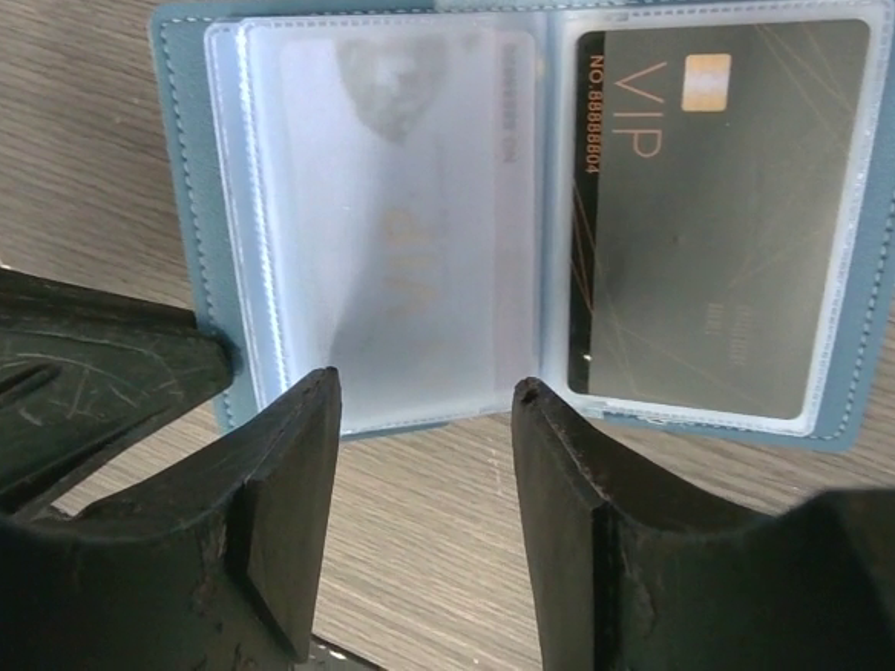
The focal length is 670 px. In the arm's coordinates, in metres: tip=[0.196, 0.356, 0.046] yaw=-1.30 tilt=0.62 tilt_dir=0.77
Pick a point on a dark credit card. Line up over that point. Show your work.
Dark credit card: pixel (713, 104)
Going straight down, the gripper lands at: (434, 377)
Gap right in the image ~ 0.054 m
Gap up in the image ~ 0.062 m
Image right, in the arm's axes = (cos(yaw), sin(yaw)) = (cos(-1.30), sin(-1.30)) = (0.267, -0.964)
Image up, in the arm's axes = (-sin(yaw), cos(yaw)) = (0.964, 0.267)
Move = gap right * image right + gap up * image up = 0.054 * (0.267, -0.964) + 0.062 * (0.964, 0.267) = (0.074, -0.036) m
New position = tip + move = (0.196, 0.356) + (0.074, -0.036) = (0.270, 0.320) m
Distance to move = sqrt(0.074**2 + (-0.036)**2) = 0.082 m
Already lined up (within 0.02 m)? 0.082 >= 0.02, so no
